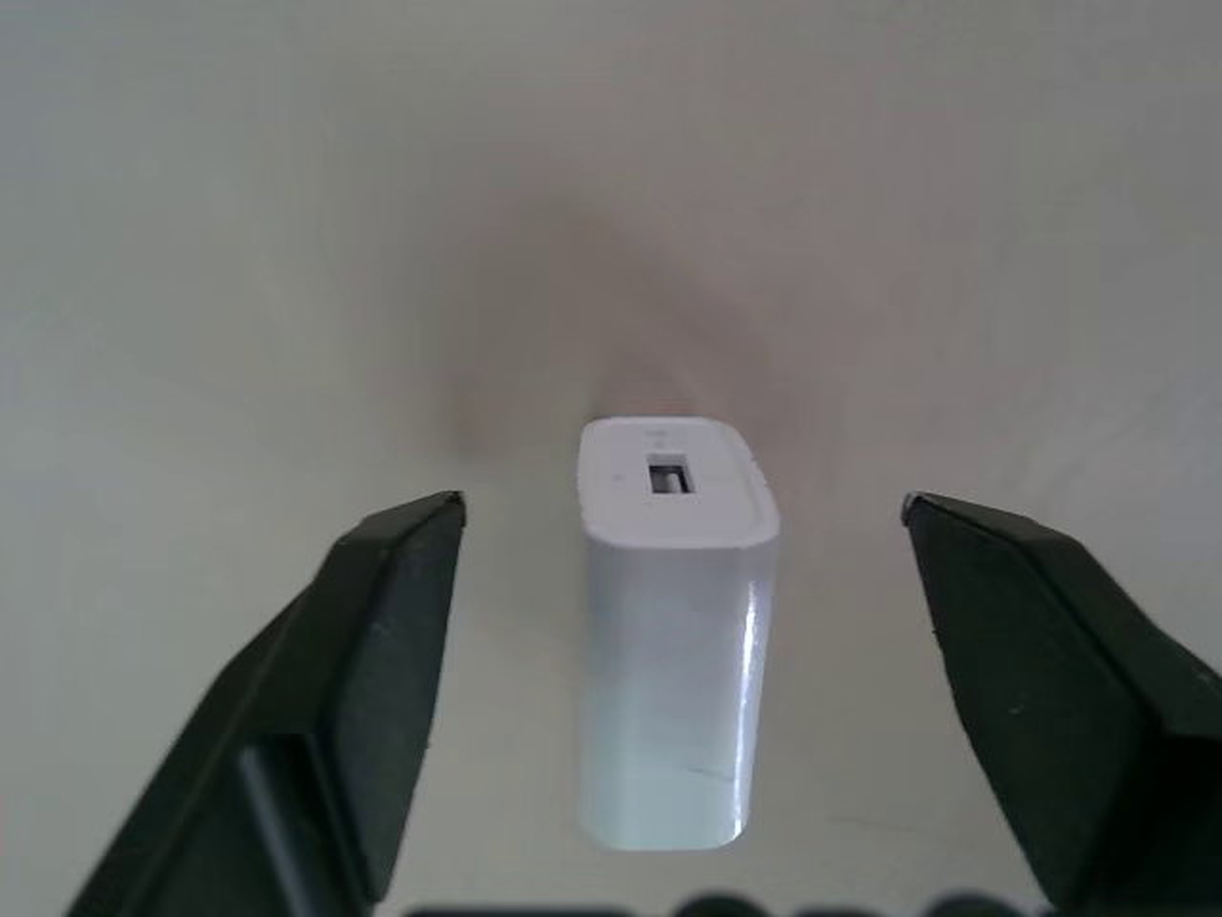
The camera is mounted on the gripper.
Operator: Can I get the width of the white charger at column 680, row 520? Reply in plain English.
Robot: The white charger at column 680, row 520 has a width of 2.3cm.
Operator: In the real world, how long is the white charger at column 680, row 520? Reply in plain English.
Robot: The object referred to as the white charger at column 680, row 520 is roughly 6.5cm long.
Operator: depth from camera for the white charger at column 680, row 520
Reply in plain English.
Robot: The white charger at column 680, row 520 lies at roughly 9.8cm from the camera.
